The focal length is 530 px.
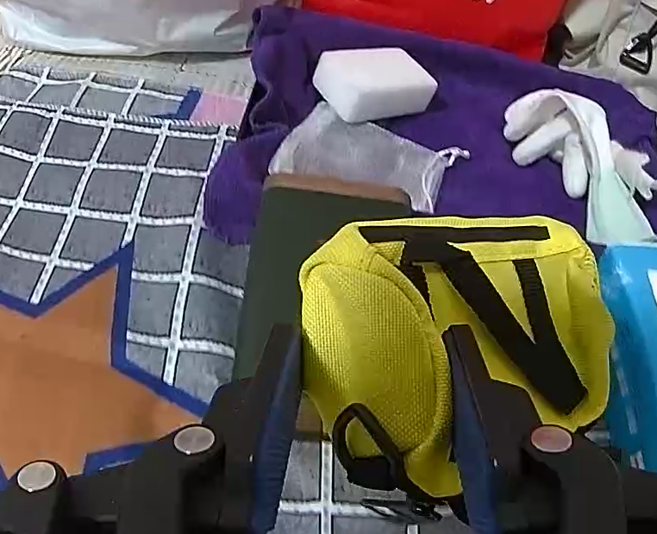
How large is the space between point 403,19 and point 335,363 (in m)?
0.384

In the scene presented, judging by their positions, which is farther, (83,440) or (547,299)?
(83,440)

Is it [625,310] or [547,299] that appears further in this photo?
[625,310]

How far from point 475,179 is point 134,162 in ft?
0.781

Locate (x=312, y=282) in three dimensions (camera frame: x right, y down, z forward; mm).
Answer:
(-3, 3, 116)

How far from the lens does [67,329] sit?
0.263 meters

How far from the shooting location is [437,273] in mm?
139

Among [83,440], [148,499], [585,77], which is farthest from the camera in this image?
[585,77]

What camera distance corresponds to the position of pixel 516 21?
401 millimetres

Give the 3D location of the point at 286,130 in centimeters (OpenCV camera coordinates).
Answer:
(-2.8, -8.8, 33.5)

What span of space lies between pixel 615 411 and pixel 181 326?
248 millimetres

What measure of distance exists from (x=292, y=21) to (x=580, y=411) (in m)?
0.366

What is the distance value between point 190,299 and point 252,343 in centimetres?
8.0

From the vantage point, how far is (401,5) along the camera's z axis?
403 mm

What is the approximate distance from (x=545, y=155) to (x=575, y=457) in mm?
348

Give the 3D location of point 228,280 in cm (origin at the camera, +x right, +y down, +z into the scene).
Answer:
(-5.6, 0.8, 29.7)

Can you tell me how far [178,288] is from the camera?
286 mm

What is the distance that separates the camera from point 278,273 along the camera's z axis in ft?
0.773

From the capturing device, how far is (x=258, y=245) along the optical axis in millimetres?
246

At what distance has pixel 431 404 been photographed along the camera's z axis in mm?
108

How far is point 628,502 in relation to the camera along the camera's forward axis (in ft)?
0.212

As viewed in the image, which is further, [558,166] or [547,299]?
[558,166]

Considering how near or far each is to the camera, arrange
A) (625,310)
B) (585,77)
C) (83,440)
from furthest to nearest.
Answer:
(585,77) > (625,310) > (83,440)
